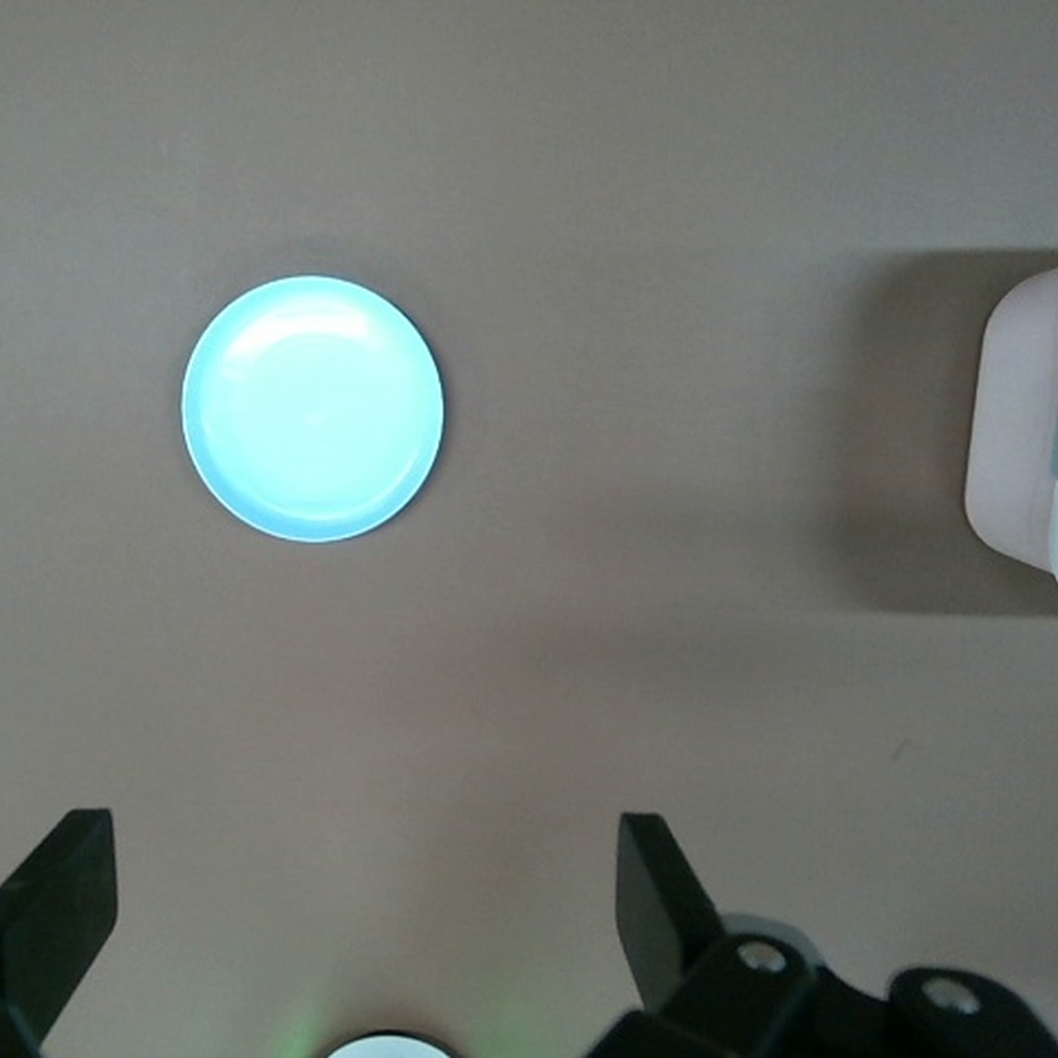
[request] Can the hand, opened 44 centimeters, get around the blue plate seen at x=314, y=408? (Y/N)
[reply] Y
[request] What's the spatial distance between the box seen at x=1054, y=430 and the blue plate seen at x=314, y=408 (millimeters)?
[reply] 460
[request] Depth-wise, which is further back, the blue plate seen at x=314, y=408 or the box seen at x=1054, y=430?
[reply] blue plate
